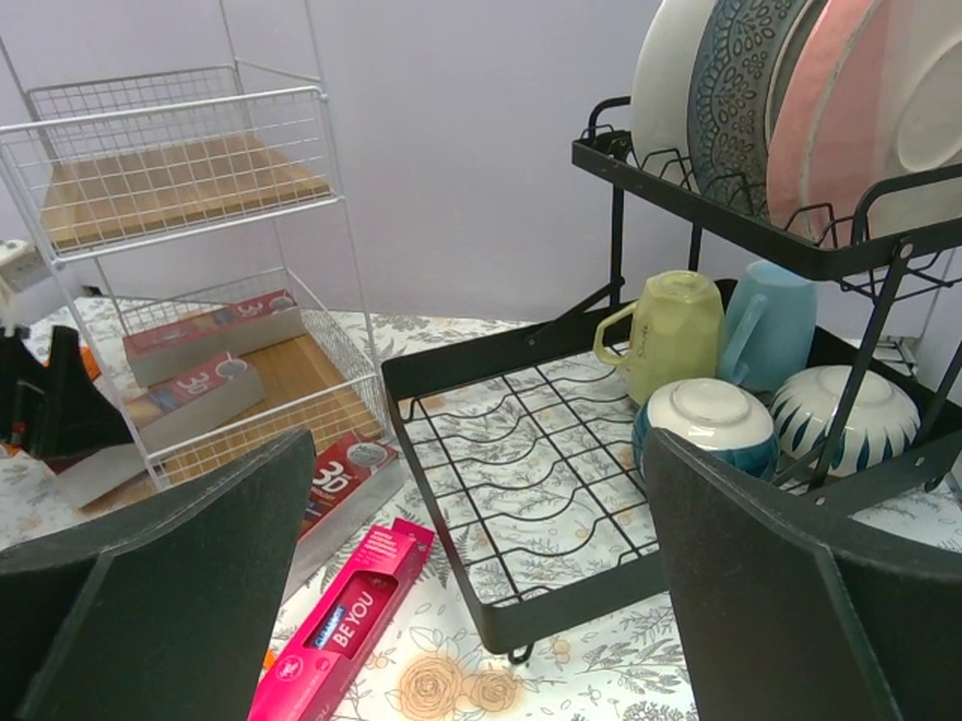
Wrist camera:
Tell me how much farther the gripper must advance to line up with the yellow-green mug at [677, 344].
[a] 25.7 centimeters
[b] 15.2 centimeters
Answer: [a]
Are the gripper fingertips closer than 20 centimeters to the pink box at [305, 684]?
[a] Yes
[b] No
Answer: [b]
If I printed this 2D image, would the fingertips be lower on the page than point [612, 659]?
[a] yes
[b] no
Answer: [b]
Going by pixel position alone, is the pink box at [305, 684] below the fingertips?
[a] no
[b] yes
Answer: [b]
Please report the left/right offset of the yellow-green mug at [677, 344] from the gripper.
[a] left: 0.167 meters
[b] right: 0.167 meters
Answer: [b]
